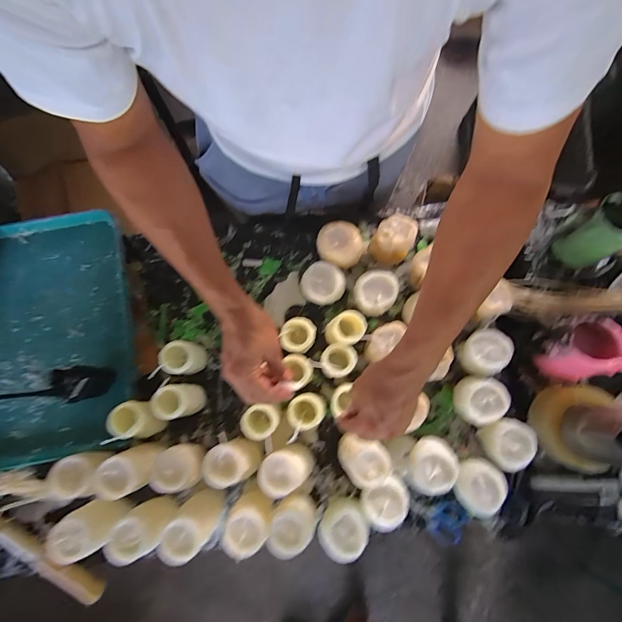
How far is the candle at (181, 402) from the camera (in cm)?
58.3
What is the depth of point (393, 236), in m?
0.609
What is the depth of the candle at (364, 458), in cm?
53.7
